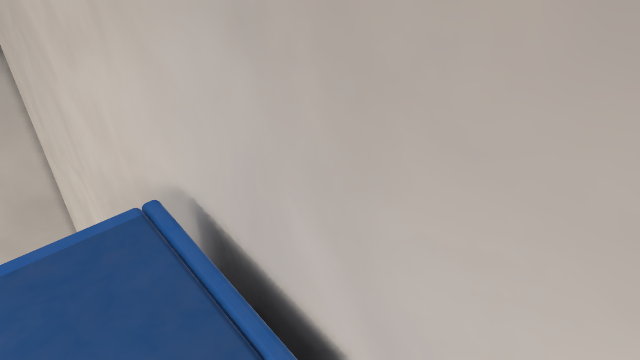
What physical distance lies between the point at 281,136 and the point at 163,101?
0.328 metres

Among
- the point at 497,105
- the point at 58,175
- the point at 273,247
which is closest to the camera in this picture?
the point at 497,105

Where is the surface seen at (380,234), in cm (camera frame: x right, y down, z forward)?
(5.0, 4.5, 43.8)

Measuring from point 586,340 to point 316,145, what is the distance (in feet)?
0.840

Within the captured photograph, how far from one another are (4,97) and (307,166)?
2.476m

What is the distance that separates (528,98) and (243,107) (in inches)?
13.47

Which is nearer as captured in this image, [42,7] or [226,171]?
[226,171]

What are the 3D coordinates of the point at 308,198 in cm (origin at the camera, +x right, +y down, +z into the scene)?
(-1.1, 1.8, 51.8)

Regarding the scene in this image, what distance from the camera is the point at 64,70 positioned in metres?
1.318

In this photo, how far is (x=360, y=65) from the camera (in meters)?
0.373

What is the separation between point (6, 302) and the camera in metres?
0.649

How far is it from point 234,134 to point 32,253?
1.148ft

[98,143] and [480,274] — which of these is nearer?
[480,274]

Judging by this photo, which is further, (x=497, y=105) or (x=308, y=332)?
(x=308, y=332)

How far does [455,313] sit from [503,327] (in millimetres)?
44

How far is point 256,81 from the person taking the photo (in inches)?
20.06

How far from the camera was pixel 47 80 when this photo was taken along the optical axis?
1.618 meters

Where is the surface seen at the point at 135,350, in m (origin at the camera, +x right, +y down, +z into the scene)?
(-0.204, 0.189, 0.585)

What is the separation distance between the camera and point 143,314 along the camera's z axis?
626 mm

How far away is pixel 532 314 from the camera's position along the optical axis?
0.332 metres

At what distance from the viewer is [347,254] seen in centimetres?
49.8

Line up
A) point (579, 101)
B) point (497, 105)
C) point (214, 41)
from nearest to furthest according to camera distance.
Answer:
point (579, 101) < point (497, 105) < point (214, 41)

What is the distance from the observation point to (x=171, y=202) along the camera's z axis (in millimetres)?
966
